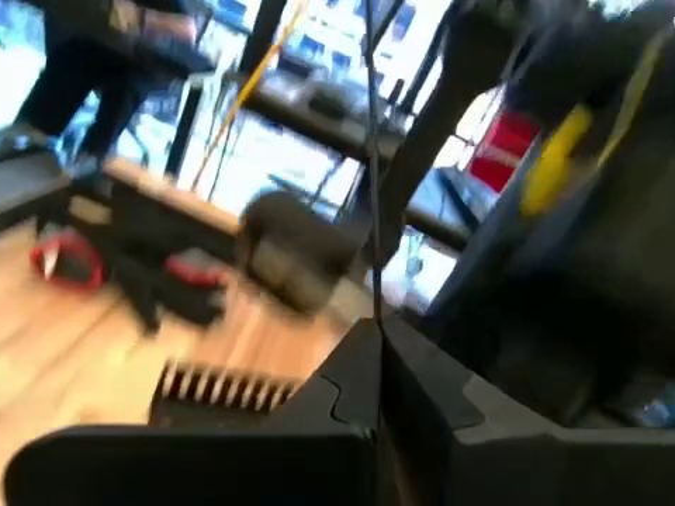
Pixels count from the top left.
Of point (x=27, y=159) and point (x=456, y=339), the one sitting further away is point (x=27, y=159).
The distance between the lens and point (x=207, y=70) is 1.94 m.
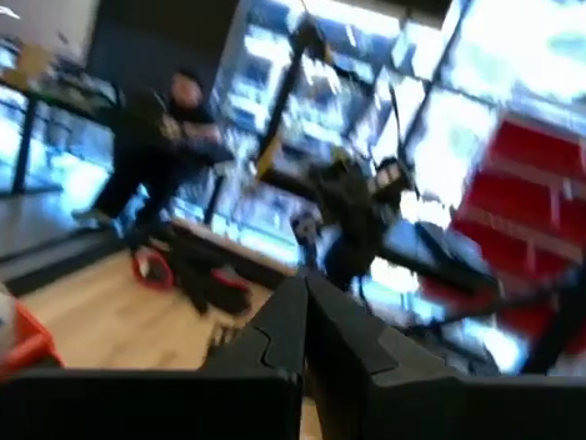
Of point (x=405, y=24) and point (x=350, y=411), the one sitting further away is point (x=405, y=24).
The distance between the lens and point (x=88, y=20) is 3.35 m.
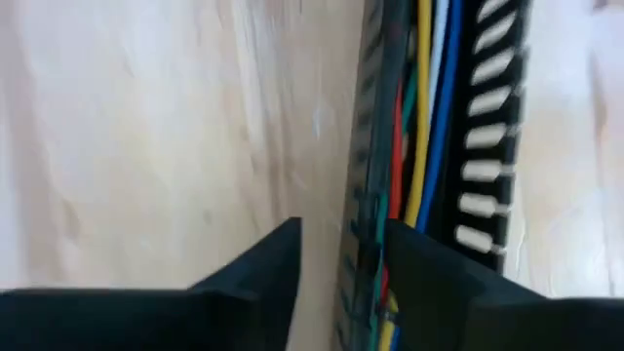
Of point (x=287, y=253) and point (x=597, y=55), the one sitting further away is point (x=597, y=55).
The distance between the lens and point (x=399, y=48) is 0.11 m.
